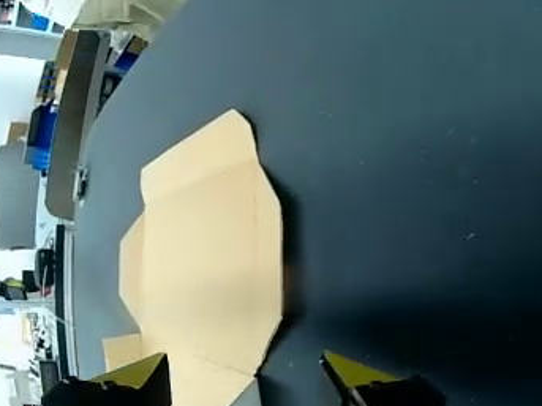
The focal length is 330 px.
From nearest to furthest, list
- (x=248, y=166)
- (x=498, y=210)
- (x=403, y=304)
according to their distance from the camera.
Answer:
(x=498, y=210) → (x=403, y=304) → (x=248, y=166)

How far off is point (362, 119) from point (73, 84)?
6.927ft

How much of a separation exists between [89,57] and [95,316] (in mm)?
2012

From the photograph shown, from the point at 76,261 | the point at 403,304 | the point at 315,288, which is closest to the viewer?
the point at 403,304

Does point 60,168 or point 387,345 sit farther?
point 60,168

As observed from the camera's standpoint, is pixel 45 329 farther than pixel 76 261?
Yes

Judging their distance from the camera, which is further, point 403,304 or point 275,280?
point 275,280

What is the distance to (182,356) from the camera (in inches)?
10.14

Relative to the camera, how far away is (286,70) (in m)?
0.208

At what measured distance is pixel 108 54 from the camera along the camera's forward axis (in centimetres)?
263.1

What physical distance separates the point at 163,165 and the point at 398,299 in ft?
0.826

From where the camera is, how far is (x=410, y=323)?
0.126 meters

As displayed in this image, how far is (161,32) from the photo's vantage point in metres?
0.415

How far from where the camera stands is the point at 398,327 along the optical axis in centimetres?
12.9

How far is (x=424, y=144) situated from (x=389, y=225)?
39 mm

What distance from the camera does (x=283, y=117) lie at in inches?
8.01

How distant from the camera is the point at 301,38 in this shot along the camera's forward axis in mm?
200

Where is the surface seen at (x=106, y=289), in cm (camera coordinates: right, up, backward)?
(-25.0, -12.8, -45.0)

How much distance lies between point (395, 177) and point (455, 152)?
3.1 cm

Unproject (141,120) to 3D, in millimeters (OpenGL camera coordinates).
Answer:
(-168, 112, -408)

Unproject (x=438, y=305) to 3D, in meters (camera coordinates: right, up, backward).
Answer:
(0.069, -0.039, -0.118)

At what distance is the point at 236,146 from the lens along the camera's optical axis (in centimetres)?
23.2

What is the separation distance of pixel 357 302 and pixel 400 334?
26 mm
